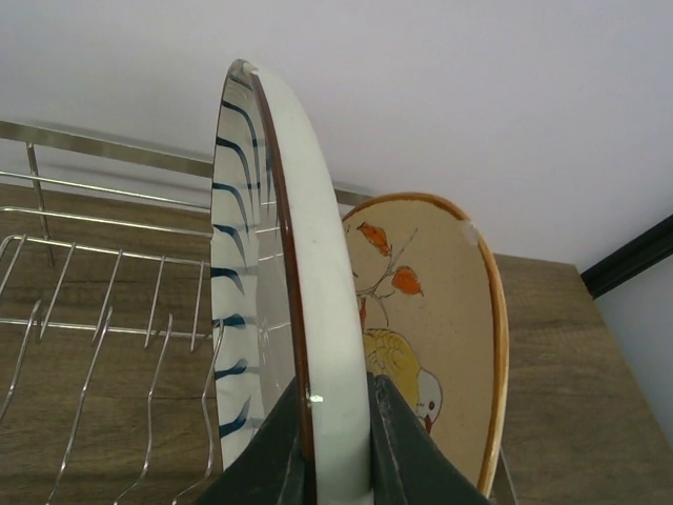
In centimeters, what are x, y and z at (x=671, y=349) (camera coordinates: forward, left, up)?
(48.2, -40.0, -11.6)

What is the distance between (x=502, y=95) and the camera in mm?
312

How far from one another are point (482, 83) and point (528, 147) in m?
0.092

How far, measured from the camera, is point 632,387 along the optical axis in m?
0.445

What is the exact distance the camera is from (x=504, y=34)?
0.272 metres

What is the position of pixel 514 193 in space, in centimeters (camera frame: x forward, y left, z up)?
(41.1, -18.1, 6.0)

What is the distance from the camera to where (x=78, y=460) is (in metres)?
0.243

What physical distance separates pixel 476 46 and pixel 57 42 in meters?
0.267

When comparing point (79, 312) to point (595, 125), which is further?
point (595, 125)

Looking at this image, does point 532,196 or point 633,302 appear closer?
point 532,196

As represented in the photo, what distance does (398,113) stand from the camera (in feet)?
1.034

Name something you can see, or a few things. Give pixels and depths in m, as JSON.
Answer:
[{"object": "orange-cream floral plate", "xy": [447, 316], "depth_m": 0.168}]

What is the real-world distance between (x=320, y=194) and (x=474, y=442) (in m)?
0.104

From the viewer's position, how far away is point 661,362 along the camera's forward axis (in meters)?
0.488

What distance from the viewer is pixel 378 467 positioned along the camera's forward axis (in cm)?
6.5

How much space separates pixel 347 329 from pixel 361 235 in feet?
0.585

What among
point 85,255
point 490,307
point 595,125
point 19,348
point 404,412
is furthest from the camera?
point 595,125

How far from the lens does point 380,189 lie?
1.260 feet
